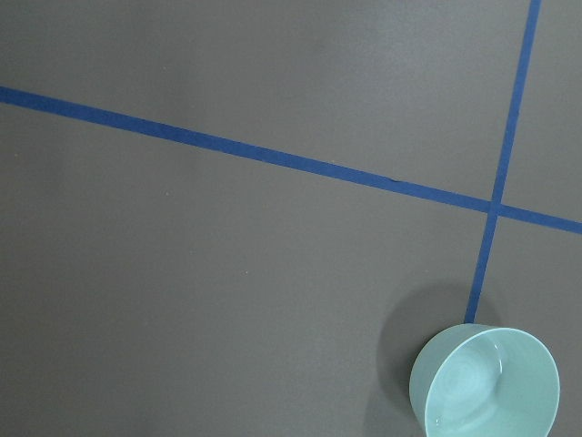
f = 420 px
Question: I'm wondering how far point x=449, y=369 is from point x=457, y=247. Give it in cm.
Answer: 10.4 cm

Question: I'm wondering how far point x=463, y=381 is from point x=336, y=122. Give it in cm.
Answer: 24.5 cm

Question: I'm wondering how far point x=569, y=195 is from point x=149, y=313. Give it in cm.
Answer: 36.8 cm

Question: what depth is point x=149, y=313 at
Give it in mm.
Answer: 305 mm

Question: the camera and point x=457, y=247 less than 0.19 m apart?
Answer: no

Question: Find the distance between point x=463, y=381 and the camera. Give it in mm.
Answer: 363 mm

